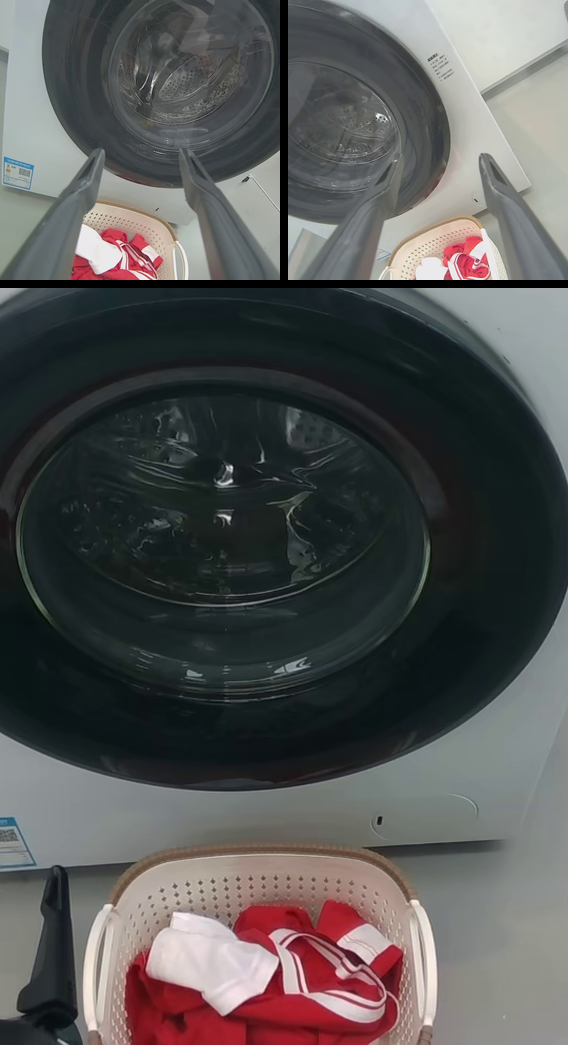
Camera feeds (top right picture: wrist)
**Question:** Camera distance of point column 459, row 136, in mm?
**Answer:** Approximately 421 mm.

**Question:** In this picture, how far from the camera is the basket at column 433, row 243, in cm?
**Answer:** Approximately 53.3 cm.

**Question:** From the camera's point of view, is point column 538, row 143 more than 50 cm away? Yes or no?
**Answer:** Yes.

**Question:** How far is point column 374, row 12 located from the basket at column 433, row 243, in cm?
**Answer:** Approximately 54.8 cm.

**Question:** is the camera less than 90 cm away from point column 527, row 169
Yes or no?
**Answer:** Yes.

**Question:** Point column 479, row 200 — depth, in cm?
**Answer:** Approximately 52.9 cm.

